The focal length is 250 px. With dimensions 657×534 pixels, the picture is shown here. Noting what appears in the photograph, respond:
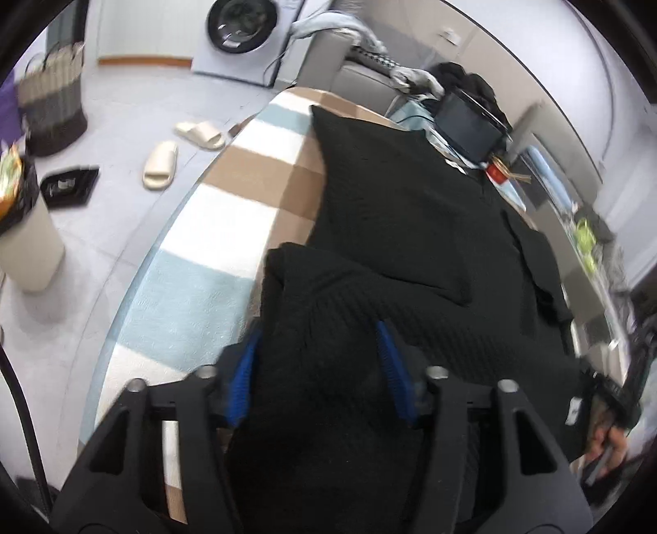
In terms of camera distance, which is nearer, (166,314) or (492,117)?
(166,314)

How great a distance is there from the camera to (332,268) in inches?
6.04

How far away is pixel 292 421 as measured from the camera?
0.328 ft

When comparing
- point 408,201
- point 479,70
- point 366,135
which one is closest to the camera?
point 408,201

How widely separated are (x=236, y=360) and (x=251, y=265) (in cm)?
8.0

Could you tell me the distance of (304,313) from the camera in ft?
0.432

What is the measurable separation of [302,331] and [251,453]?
68 millimetres

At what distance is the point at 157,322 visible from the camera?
115 mm

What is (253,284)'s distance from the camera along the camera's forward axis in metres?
0.152

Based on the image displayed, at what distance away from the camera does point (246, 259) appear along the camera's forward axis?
158mm

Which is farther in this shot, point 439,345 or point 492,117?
point 492,117

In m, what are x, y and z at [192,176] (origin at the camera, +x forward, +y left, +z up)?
(0.806, 0.473, 0.297)

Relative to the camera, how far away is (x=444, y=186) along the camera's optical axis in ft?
1.002

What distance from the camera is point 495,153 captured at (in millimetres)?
822

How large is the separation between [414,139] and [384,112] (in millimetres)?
1179

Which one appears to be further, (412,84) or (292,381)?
(412,84)

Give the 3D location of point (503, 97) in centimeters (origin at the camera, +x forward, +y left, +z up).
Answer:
(174.6, -192.4, 170.0)

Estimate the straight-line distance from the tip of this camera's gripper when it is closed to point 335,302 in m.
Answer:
0.017

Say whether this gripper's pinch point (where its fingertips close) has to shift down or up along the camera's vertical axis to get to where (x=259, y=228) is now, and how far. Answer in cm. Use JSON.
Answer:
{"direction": "up", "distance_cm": 5.6}

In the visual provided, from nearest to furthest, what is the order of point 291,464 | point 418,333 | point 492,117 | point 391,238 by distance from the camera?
point 291,464 < point 418,333 < point 391,238 < point 492,117

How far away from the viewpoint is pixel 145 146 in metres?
0.811

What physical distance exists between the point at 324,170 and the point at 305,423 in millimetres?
213

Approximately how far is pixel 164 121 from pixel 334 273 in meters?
1.299

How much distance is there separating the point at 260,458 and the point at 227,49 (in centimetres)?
189.4

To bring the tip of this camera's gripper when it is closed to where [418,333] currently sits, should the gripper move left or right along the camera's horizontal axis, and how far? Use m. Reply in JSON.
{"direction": "right", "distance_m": 0.060}

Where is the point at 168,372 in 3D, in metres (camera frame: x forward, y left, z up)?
(0.104, 0.079, -0.059)

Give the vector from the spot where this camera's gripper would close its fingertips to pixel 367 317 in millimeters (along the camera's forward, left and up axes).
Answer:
(11, -27, 1)
